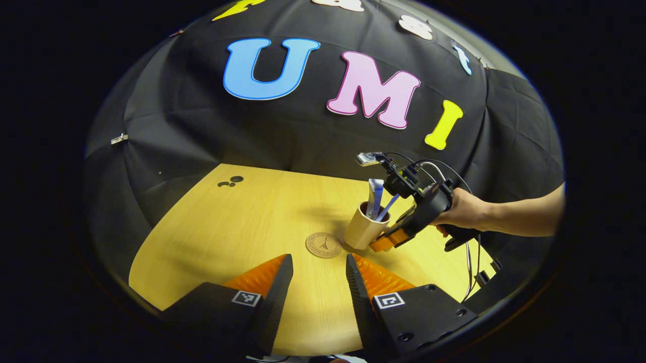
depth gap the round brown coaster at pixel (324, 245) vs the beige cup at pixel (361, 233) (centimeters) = 6.2
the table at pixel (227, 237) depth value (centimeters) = 31.5
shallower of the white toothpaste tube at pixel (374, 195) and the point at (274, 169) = white toothpaste tube at pixel (374, 195)
